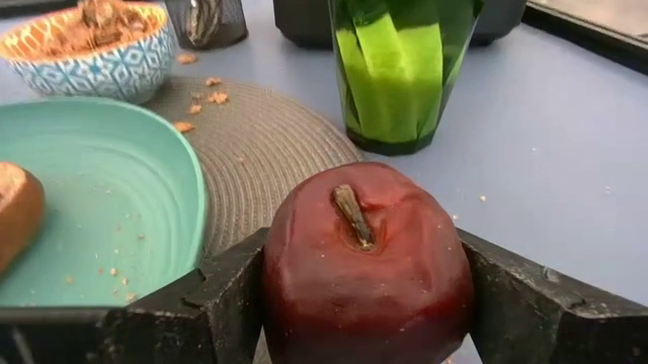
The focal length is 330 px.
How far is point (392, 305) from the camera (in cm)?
7.0
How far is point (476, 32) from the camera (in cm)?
30.5
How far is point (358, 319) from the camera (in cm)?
7.0
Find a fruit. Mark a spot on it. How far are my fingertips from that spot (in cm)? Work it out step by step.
Where the fingertips would meet: at (357, 239), depth ≈ 10.9 cm
Fruit: at (368, 279), depth ≈ 7.2 cm
Forward = object depth − fingertip depth = 7.2 − 10.9 = -3.7 cm
Right of the fingertips ≈ -0.1 cm
Down from the fingertips ≈ 0.3 cm
Total distance = √(forward² + right² + down²) = √((-3.7)² + (-0.1)² + 0.3²) = 3.7 cm
